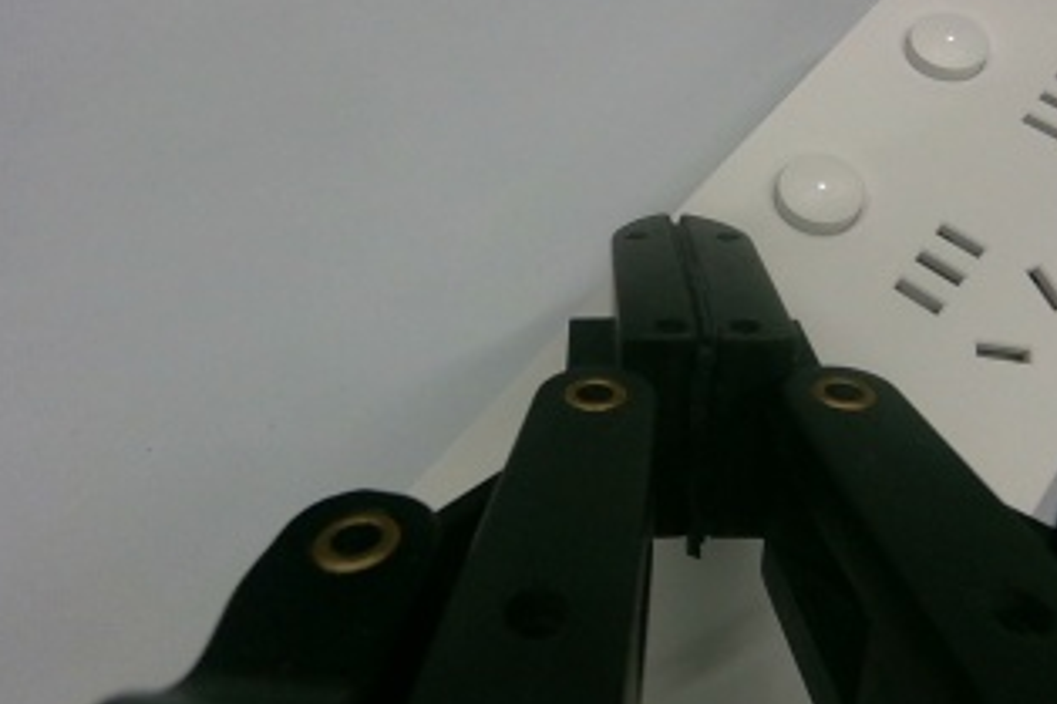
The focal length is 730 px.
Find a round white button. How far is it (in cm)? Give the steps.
Location: (947, 42)
Endpoints: (907, 47), (987, 47)
Size in pixels = 987 - 907 = 80 px
True size ≈ 1.5 cm
Depth = focal length · true size / size in pixels = 730 · 1.5 / 80 = 13.7 cm
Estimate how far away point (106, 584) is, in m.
0.129
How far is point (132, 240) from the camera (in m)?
0.163
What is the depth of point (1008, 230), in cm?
11.8
